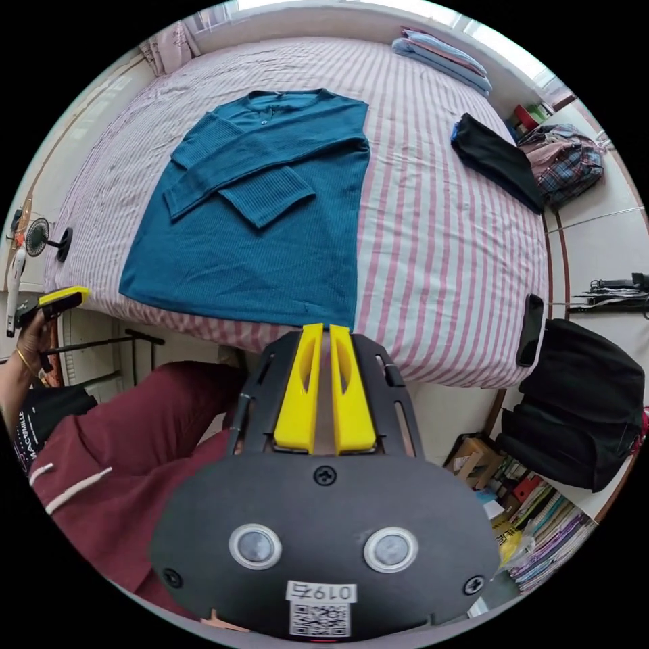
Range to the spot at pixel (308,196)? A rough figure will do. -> Approx. 37 cm.
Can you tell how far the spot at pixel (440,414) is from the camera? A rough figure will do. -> Approx. 123 cm.
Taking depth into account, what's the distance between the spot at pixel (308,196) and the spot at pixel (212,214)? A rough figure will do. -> Approx. 24 cm.
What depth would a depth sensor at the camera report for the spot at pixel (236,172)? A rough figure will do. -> Approx. 35 cm.
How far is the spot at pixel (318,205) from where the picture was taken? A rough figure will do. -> Approx. 37 cm.
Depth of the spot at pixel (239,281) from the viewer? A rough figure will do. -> Approx. 37 cm.
